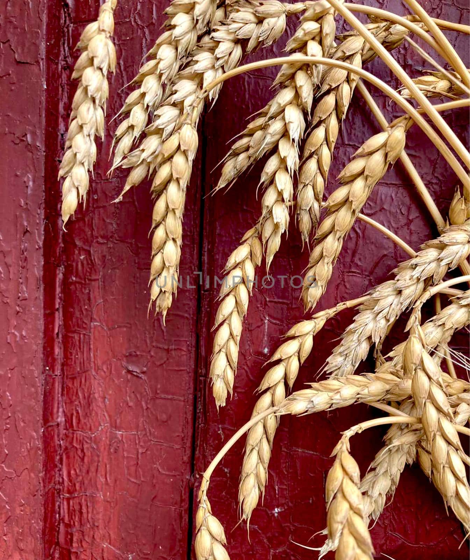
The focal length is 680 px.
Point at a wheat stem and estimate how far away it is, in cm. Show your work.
Position in the image: (404, 158)
Edge pixels: (359, 80), (443, 226)
Apparent span = √((443 − 359)² + (226 − 80)²) = 168 px
True span ≈ 7.1 cm
Depth = focal length × true span ÷ apparent span = 680 × 7.1 ÷ 168 = 28.7 cm
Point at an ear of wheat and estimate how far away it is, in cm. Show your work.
Position in the image: (349, 207)
Edge pixels: (304, 304), (399, 124)
Apparent span = √((399 − 304)² + (304 − 124)²) = 204 px
True span ≈ 7.7 cm
Depth = focal length × true span ÷ apparent span = 680 × 7.7 ÷ 204 = 25.7 cm
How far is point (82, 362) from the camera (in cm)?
31.7
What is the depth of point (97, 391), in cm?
31.5
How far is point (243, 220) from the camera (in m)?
0.303
